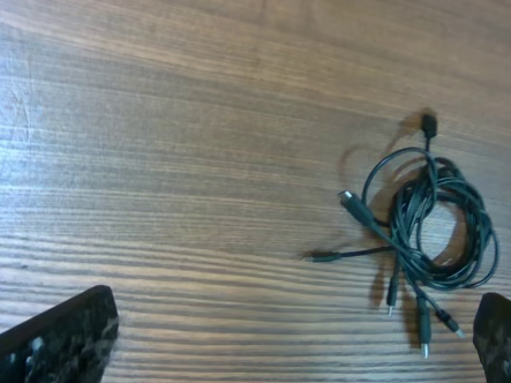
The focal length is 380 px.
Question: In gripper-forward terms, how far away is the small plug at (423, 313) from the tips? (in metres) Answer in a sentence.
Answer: In the pointing direction, the distance still to close between the jaws and the small plug at (423, 313) is 0.152 metres.

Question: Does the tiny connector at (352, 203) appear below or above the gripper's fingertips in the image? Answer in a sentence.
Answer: In the image, the tiny connector at (352, 203) is above the gripper's fingertips.

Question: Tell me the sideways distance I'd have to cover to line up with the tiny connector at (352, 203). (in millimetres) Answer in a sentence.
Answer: Lining my fingers up with the tiny connector at (352, 203) takes a sideways move of 35 millimetres right.

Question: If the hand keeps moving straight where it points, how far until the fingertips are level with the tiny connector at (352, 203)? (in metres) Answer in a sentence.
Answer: In the gripper's forward direction, the gap from the tips to the tiny connector at (352, 203) measures 0.146 metres.

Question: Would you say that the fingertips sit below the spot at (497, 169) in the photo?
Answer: Yes.

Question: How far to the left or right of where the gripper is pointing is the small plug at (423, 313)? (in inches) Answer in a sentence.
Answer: The lateral move that lines the hand up with the small plug at (423, 313) is 4.0 inches right.

